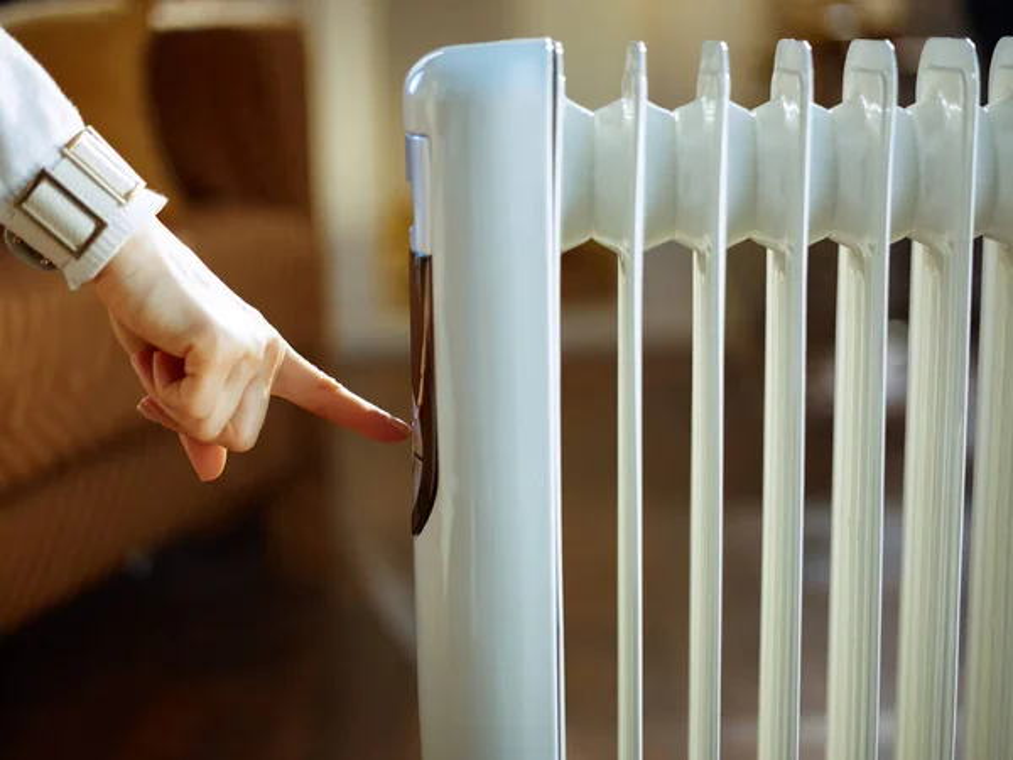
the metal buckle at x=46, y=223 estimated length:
42 mm
